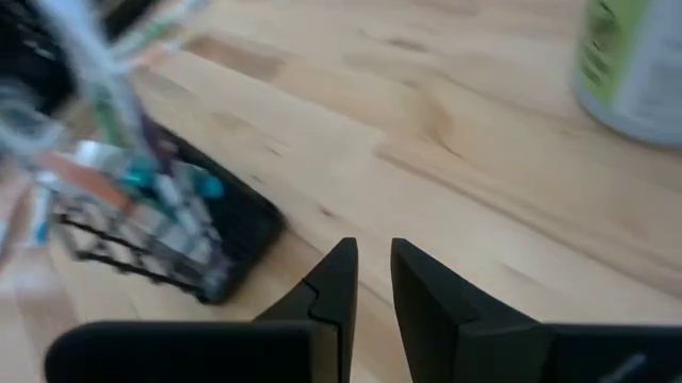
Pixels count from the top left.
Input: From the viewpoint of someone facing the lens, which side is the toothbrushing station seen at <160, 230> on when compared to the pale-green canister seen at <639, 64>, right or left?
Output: right
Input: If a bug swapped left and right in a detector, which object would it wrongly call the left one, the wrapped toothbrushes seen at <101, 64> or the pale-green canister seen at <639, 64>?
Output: the pale-green canister
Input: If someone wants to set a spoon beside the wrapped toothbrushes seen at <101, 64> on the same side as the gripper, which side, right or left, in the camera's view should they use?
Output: right
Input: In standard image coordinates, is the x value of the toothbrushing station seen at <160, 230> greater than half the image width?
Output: no
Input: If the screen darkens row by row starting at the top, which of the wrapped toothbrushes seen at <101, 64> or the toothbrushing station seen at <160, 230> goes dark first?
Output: the wrapped toothbrushes
